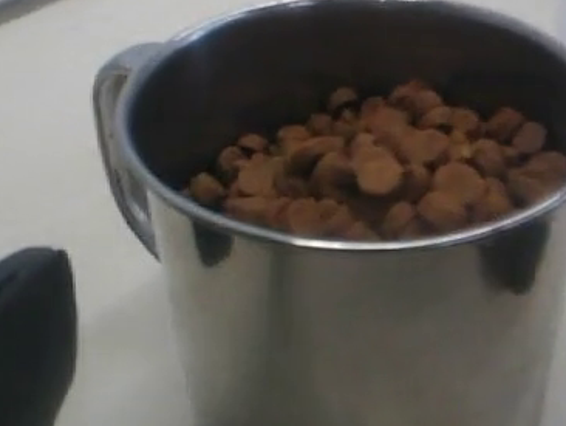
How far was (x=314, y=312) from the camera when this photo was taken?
110mm

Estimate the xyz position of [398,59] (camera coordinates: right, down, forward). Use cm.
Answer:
(2.5, -3.4, 16.4)

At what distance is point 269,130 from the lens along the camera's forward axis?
0.170 metres

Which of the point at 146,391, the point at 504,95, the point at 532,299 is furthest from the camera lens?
the point at 146,391

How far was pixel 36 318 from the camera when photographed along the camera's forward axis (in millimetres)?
112

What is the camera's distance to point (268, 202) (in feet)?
0.453

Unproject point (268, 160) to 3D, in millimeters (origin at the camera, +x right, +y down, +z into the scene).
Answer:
(-3, -11, 157)

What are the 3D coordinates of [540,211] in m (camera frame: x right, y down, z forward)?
(0.035, 0.000, 0.102)

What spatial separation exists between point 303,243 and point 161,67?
57mm

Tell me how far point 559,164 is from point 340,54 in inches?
2.20

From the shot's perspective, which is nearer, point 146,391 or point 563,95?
point 563,95

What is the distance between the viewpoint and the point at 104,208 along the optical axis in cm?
24.1

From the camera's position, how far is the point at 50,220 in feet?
0.781

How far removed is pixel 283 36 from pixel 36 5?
245 mm

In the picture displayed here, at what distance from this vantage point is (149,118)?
138 mm

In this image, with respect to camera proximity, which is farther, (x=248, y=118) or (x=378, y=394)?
(x=248, y=118)

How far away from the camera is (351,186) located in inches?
5.17

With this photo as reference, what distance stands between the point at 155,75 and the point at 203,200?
2.5 cm

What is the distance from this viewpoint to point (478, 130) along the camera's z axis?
14.8cm

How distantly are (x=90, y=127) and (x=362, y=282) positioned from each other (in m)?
0.196

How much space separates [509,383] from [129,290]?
4.51 inches

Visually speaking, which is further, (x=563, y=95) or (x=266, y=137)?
(x=266, y=137)

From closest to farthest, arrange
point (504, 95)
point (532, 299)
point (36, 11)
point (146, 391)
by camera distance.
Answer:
point (532, 299), point (504, 95), point (146, 391), point (36, 11)
